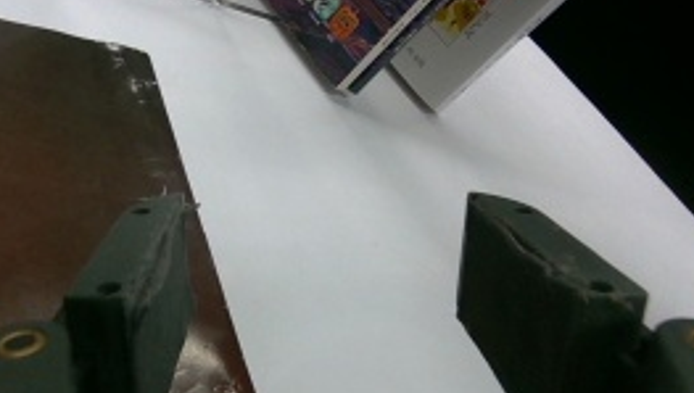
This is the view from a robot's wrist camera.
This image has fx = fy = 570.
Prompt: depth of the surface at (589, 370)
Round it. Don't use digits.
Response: seven centimetres

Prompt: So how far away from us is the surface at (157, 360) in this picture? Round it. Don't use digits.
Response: eight centimetres

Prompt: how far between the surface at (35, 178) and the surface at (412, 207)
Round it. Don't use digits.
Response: sixteen centimetres

